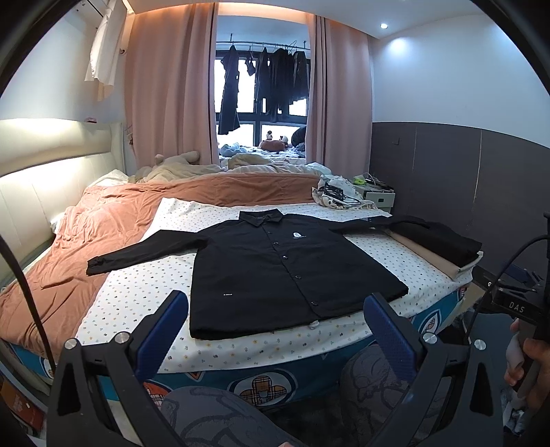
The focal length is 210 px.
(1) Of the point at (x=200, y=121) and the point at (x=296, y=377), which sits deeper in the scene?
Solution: The point at (x=200, y=121)
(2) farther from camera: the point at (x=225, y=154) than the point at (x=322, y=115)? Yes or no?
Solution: Yes
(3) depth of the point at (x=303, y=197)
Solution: 4.3 feet
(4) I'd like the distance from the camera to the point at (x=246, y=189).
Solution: 3.9 feet
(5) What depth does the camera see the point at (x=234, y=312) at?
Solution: 1.3 feet
